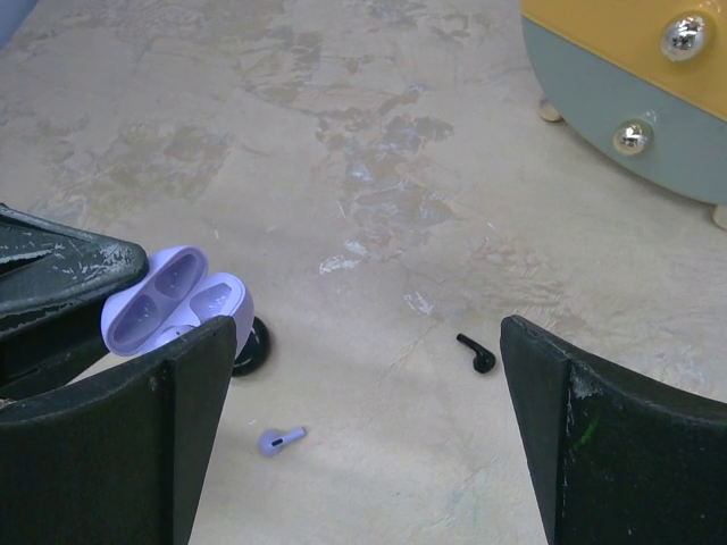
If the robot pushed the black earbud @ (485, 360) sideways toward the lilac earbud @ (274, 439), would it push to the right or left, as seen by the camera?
left
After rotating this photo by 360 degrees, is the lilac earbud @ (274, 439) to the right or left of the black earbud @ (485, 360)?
left
